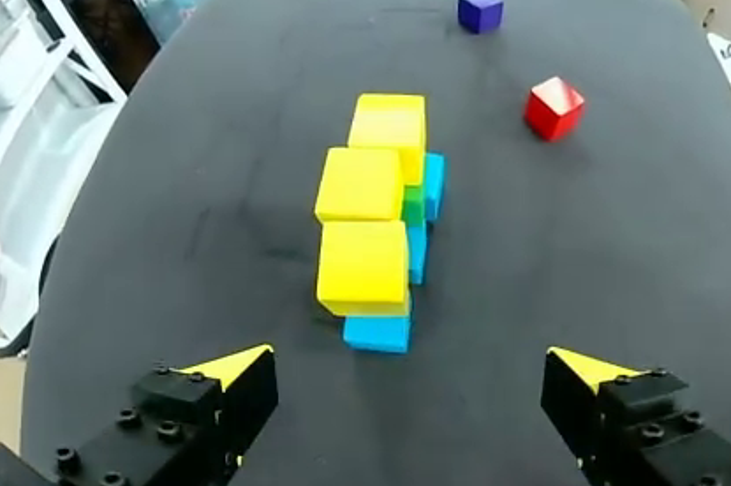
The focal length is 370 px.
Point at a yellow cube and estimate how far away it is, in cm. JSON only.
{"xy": [361, 275], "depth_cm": 12.8}
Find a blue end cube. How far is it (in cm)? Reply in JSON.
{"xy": [435, 164], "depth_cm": 21.8}
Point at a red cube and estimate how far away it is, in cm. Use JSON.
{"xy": [553, 108], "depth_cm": 23.4}
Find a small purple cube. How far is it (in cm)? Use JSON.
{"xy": [479, 7], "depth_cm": 29.0}
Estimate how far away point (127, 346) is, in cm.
20.1
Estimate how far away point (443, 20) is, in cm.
33.0
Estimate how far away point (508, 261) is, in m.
0.221
